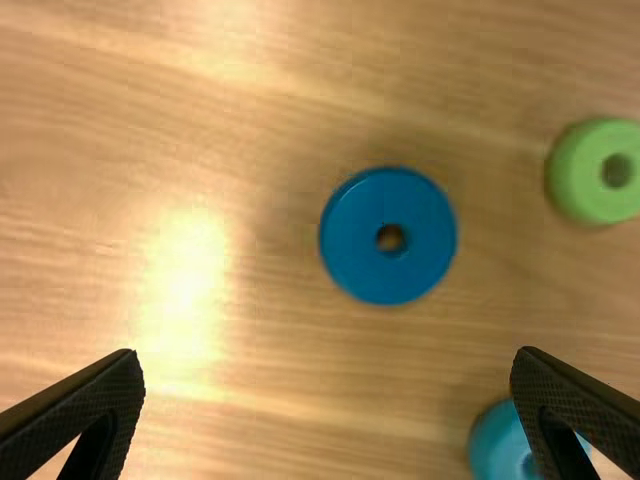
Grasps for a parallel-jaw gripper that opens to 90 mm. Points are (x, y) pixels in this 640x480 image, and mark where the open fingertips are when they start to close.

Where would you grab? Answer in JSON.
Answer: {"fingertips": [[338, 307], [427, 157]]}

